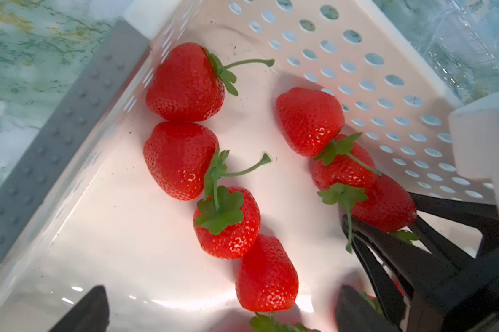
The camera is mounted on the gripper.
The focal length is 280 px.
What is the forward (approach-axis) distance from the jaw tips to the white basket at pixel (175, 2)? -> About 3.8 centimeters
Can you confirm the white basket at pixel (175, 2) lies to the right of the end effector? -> No
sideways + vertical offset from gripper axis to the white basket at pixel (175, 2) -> Left by 1.3 centimeters; up by 8.4 centimeters
